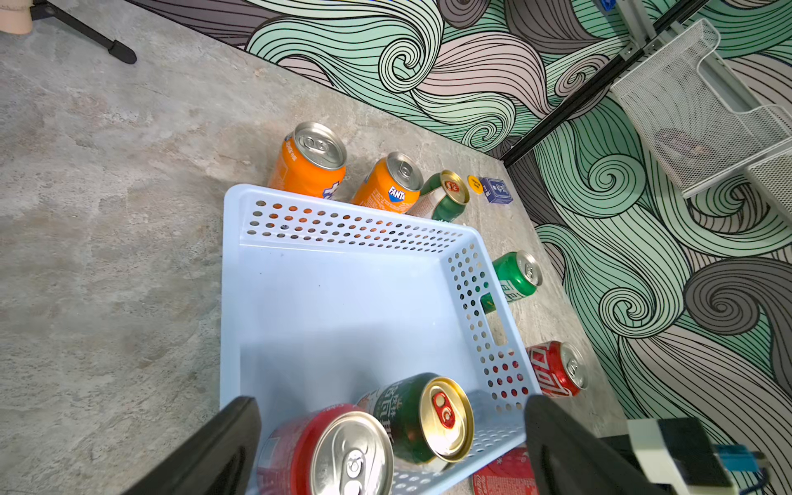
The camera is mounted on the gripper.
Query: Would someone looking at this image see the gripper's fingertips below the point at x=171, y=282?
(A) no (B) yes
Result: B
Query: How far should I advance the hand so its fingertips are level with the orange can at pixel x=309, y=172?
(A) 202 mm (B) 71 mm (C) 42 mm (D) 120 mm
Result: A
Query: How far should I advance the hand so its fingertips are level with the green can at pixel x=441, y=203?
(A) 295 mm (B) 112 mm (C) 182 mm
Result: A
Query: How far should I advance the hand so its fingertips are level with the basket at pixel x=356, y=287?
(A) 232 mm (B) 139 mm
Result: A
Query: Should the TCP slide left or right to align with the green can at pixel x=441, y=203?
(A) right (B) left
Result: A
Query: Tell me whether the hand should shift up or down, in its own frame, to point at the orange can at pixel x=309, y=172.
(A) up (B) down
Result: A
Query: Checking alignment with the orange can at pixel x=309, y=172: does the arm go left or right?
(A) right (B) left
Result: B
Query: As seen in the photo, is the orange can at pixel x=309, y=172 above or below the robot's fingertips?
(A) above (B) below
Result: A
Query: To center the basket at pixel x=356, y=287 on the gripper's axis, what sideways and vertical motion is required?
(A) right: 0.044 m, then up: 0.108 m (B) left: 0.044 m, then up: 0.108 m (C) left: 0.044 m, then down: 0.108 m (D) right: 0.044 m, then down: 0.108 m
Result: C
